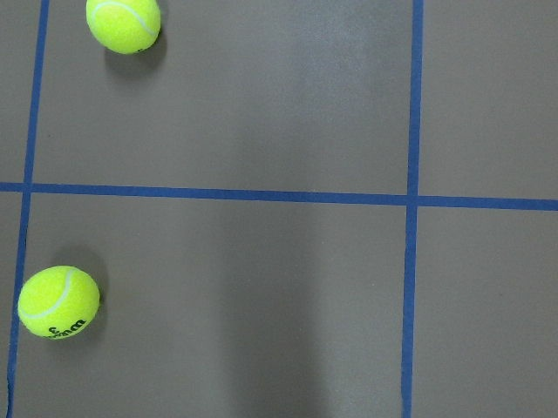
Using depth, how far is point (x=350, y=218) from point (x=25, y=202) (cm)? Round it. 35 centimeters
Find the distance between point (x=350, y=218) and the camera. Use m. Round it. 0.39 meters
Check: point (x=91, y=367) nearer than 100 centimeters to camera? yep
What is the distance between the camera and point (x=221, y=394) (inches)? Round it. 16 inches
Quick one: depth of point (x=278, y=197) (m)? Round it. 0.40 meters
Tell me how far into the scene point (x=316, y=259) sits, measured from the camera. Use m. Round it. 0.40 meters
